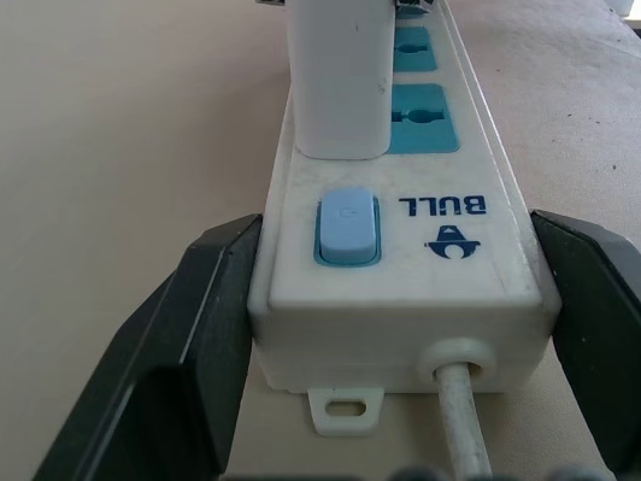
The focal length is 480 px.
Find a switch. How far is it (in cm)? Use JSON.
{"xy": [347, 234], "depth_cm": 9.4}
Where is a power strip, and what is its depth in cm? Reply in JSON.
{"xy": [458, 288], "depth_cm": 8.7}
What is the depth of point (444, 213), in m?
0.10
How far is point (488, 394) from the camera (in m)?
0.10
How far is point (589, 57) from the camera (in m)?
0.21
